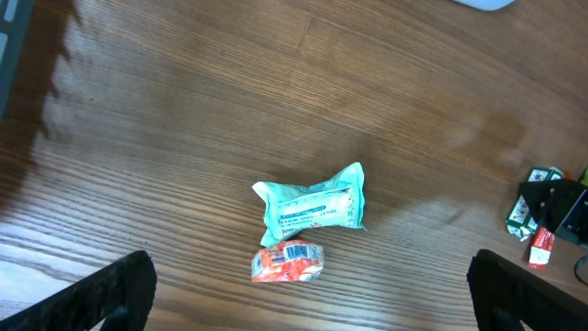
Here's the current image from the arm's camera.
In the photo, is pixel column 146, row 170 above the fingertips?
yes
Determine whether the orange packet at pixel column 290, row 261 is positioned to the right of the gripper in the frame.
no
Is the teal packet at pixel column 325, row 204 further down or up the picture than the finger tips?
up
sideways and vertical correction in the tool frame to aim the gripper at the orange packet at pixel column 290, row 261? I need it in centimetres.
left 2.5 cm, then down 17.2 cm
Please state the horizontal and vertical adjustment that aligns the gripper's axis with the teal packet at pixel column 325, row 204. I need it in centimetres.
right 1.2 cm, then down 12.2 cm
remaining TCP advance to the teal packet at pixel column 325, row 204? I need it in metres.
0.208 m
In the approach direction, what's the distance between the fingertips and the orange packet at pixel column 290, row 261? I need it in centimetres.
17.7 cm
